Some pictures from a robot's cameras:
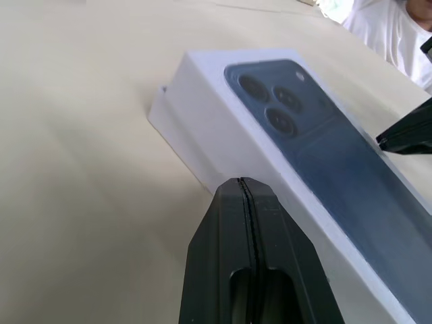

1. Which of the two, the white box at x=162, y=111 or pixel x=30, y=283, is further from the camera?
white box at x=162, y=111
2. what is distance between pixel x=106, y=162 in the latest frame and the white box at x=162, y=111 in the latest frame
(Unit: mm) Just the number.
36
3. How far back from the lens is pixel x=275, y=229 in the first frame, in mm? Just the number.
66
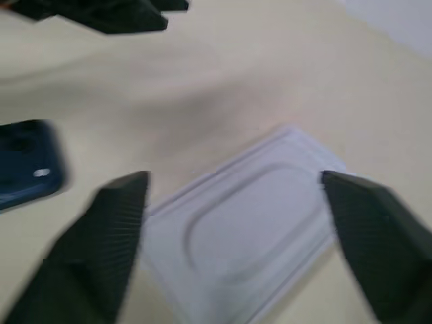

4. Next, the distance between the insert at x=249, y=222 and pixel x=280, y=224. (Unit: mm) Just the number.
21
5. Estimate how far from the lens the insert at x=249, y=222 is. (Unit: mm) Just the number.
184
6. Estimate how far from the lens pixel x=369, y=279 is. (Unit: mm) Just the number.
71
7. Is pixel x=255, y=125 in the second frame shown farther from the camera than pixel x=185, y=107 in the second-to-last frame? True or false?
True.
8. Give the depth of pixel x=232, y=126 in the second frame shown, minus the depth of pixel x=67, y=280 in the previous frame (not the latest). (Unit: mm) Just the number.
166
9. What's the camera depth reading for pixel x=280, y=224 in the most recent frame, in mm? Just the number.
186
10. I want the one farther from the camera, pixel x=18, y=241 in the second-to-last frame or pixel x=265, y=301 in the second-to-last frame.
pixel x=18, y=241 in the second-to-last frame
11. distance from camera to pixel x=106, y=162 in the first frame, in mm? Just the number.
110
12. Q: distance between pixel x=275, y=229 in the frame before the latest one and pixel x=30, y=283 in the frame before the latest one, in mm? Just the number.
73
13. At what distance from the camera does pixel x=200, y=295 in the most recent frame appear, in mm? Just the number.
148
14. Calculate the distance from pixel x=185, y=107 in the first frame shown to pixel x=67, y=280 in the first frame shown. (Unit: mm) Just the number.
77
